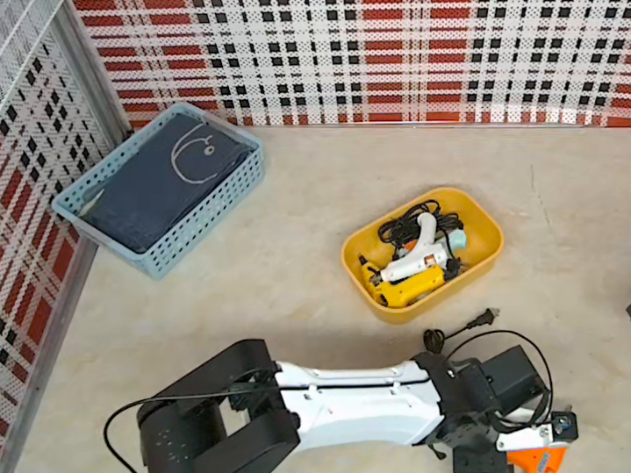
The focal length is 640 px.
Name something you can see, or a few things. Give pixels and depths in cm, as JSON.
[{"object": "dark blue folded cloth", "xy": [187, 155], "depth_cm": 109.3}]
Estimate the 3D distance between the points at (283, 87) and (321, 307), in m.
0.458
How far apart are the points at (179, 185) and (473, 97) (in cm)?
57.4
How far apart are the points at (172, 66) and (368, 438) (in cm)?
85.0
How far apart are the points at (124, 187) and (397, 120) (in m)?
0.529
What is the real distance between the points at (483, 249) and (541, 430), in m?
0.358
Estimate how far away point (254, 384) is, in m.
0.513
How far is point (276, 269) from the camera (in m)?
1.028
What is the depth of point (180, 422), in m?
0.490
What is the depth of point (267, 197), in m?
1.150
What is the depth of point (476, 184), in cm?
115.2
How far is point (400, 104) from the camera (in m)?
1.274
